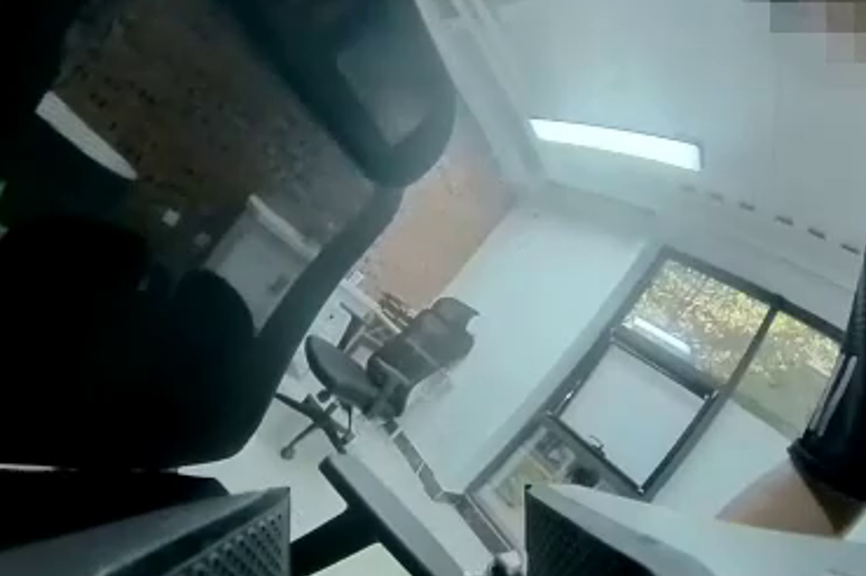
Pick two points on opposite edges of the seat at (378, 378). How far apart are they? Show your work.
Real size ~ 111.3 cm
Endpoints: (289, 405), (472, 350)
Size in pixels = sqrt((472 - 289)**2 + (405 - 350)**2) = 191 px
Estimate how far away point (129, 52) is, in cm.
19.1
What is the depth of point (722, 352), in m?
2.012
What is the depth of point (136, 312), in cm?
28.8
